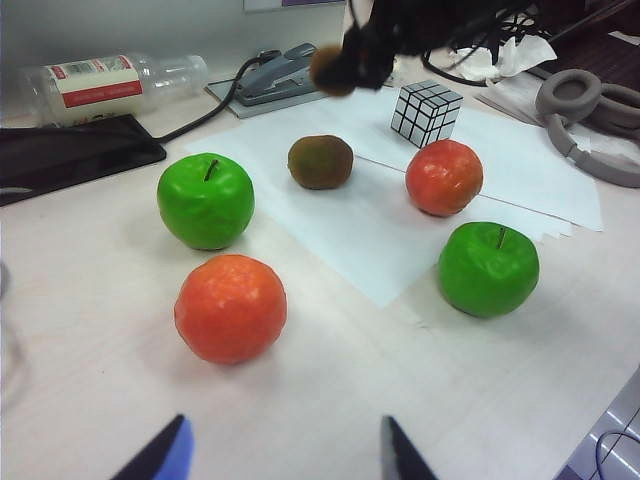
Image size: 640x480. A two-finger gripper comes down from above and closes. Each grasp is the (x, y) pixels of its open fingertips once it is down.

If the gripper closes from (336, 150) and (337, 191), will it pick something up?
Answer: Yes

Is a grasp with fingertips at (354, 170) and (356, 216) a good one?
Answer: No

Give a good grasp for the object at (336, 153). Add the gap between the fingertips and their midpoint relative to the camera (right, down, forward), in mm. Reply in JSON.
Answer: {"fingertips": [[281, 171], [355, 162]], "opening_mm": 86, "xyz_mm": [-10, -81, 491]}

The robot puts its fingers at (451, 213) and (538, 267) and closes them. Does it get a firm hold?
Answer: No

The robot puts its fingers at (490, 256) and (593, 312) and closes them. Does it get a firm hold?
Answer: No

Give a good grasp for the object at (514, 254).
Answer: [[437, 245], [538, 298]]

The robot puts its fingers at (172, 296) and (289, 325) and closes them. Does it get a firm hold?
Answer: Yes

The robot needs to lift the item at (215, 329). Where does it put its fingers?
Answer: [[162, 315], [295, 308]]

